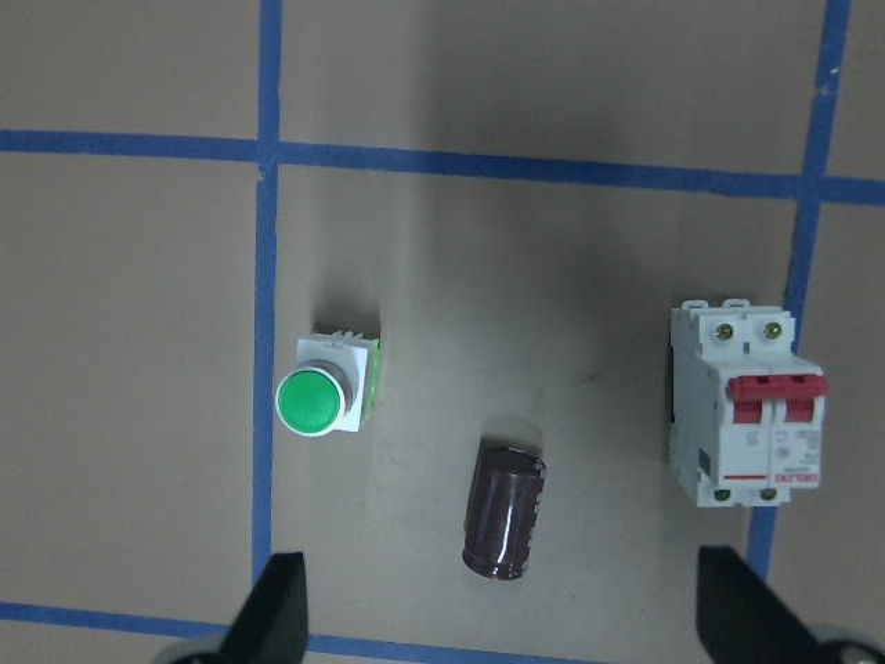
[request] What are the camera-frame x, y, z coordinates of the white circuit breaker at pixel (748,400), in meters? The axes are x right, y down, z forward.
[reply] [0.103, 0.024, 0.219]
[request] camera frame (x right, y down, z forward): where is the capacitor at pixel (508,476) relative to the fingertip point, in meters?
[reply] [0.014, 0.004, 0.114]
